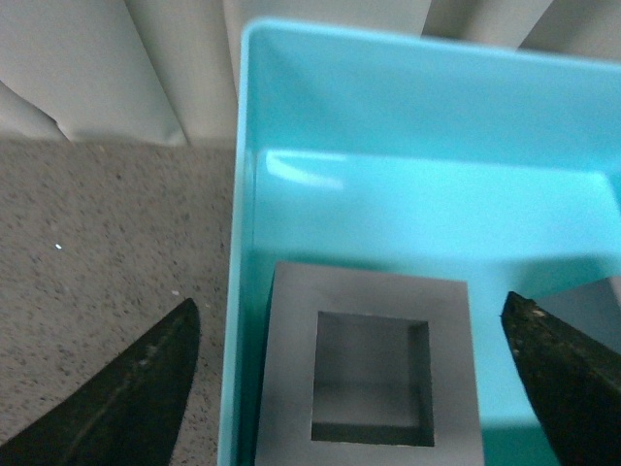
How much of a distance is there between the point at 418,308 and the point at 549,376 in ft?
0.285

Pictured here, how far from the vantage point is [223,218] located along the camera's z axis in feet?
0.862

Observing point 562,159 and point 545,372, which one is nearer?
point 545,372

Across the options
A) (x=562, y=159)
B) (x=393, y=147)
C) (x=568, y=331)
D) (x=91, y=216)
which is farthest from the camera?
(x=562, y=159)

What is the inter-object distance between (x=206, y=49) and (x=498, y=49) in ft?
0.540

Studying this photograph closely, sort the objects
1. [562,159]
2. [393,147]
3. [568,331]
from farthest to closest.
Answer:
1. [562,159]
2. [393,147]
3. [568,331]

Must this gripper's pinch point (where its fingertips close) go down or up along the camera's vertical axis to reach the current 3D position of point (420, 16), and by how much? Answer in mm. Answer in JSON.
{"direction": "up", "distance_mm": 131}

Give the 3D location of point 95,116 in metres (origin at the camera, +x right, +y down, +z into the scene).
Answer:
(-0.127, -0.072, 0.228)

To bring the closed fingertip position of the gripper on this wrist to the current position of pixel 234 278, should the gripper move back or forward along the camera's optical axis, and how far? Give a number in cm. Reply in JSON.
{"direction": "forward", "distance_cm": 4.4}

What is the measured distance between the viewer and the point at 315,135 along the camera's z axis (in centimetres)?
26.7

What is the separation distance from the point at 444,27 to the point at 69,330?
10.76 inches

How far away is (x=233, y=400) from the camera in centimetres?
13.1

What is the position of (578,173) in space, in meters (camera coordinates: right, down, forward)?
(0.229, -0.056, 0.327)

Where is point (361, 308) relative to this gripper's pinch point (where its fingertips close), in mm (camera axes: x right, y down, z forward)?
(12, 11, 64)

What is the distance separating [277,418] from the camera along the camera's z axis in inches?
5.67

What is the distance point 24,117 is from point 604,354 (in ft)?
1.013

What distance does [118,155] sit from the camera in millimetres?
269

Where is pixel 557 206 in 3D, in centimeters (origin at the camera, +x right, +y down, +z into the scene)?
(19.9, -2.6, 31.0)

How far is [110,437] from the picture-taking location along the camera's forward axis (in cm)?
6.3

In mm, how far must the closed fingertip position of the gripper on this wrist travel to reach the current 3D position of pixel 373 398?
76

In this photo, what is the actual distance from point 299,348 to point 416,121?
0.579 feet

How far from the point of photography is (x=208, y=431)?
21.3 centimetres

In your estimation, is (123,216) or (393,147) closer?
(123,216)

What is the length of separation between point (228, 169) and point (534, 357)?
23.2 centimetres

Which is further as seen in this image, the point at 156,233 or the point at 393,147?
the point at 393,147

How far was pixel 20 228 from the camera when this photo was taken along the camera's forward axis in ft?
0.788

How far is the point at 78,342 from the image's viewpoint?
0.220 metres
